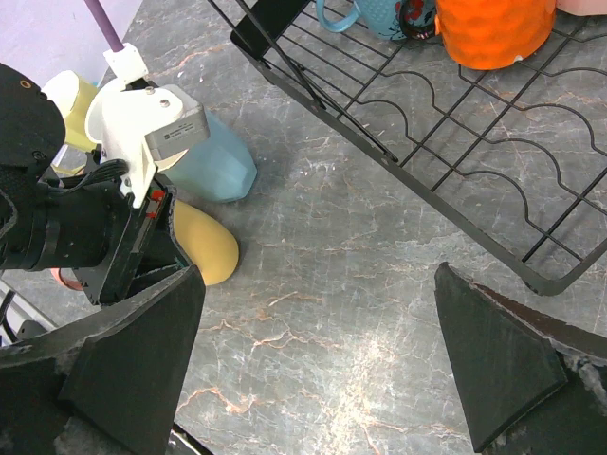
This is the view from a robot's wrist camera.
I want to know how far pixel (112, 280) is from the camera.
Maybe 278 mm.
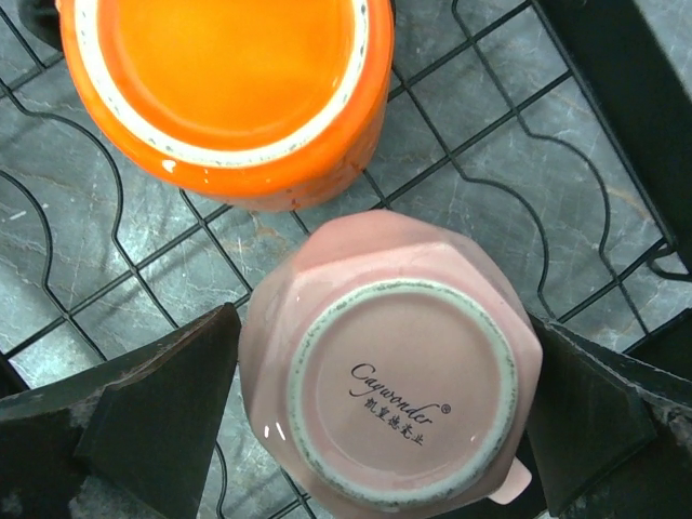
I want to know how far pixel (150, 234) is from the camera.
Maybe 224 mm.
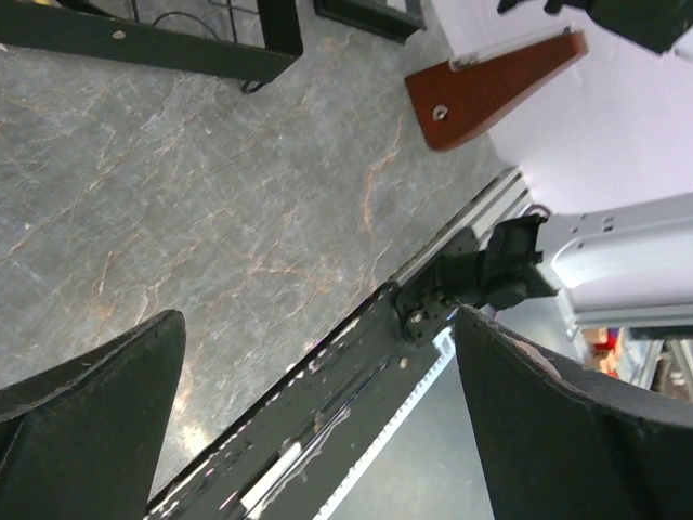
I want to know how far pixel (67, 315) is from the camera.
Maybe 316 mm.
